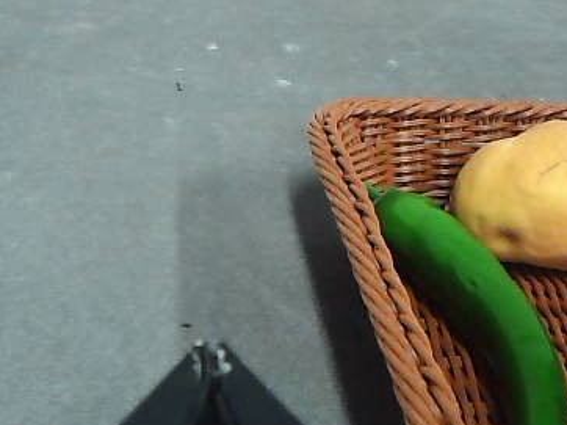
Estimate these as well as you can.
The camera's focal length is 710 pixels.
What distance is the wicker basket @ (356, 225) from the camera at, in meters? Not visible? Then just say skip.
Approx. 0.265 meters

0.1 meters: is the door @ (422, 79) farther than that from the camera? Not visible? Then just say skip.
skip

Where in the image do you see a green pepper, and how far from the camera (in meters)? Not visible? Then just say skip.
(481, 319), 0.276 meters

